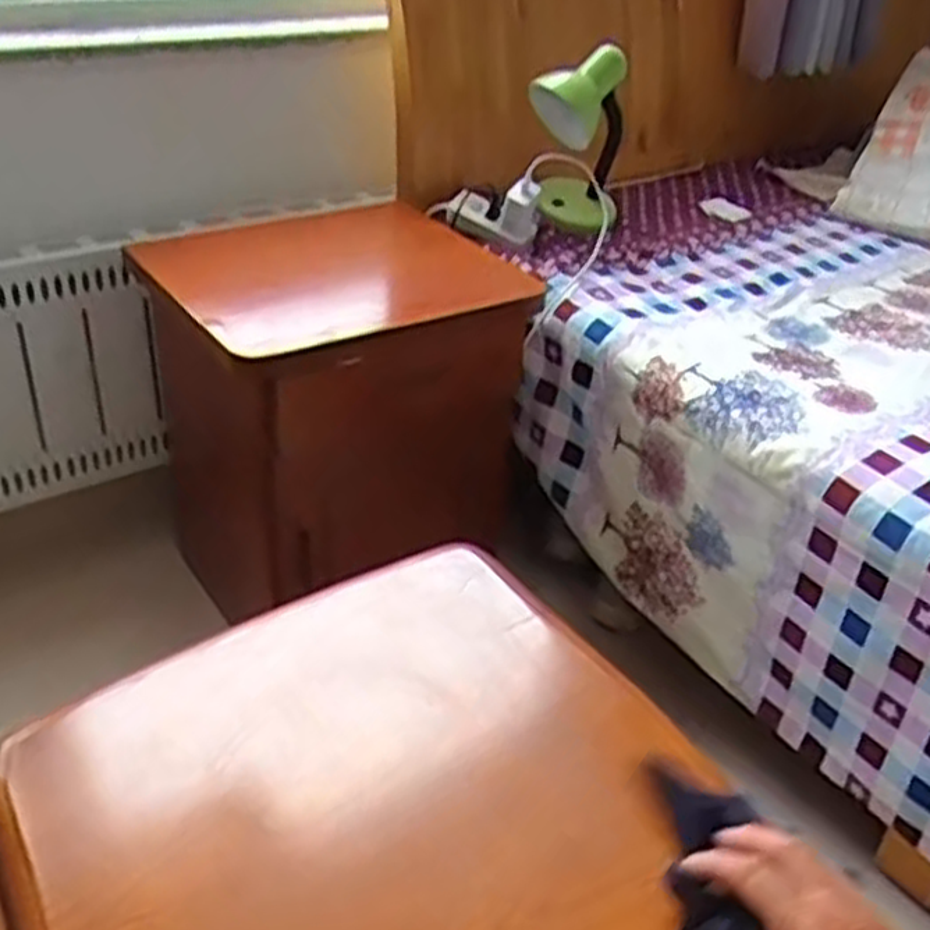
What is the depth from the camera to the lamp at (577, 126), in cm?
141.4
